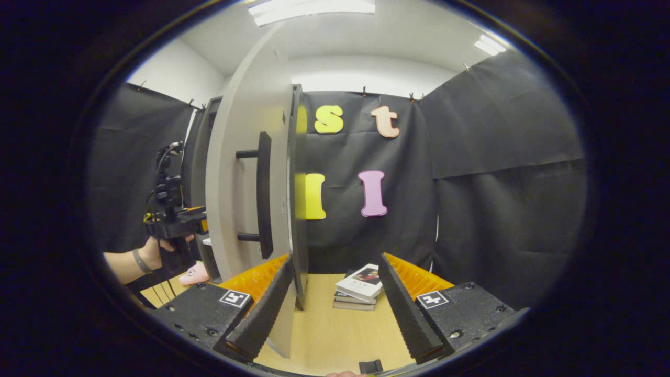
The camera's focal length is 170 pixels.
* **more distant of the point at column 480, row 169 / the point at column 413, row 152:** The point at column 413, row 152.
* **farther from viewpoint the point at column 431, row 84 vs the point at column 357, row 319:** The point at column 431, row 84.
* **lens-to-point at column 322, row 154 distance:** 96.3 cm.
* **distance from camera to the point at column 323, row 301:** 57.9 cm.
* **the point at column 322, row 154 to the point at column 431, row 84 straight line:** 114.7 cm.
